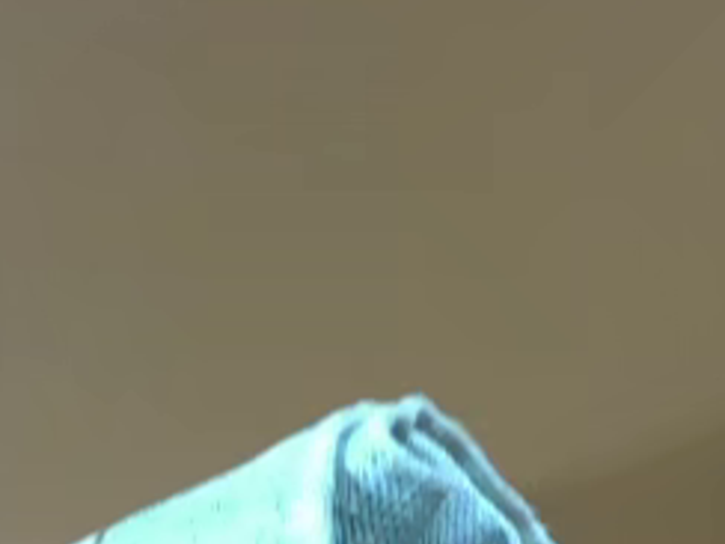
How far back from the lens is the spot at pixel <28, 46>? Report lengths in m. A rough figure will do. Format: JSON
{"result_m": 0.34}
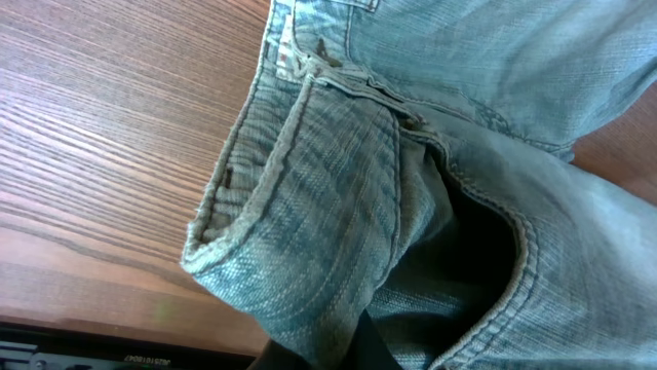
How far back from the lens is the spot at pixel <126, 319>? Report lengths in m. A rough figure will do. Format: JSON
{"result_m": 0.34}
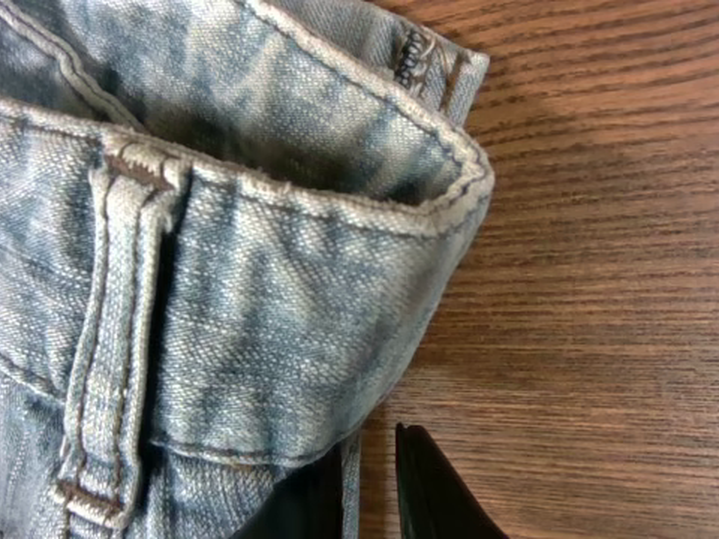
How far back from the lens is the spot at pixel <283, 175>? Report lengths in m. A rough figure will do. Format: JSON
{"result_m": 0.11}
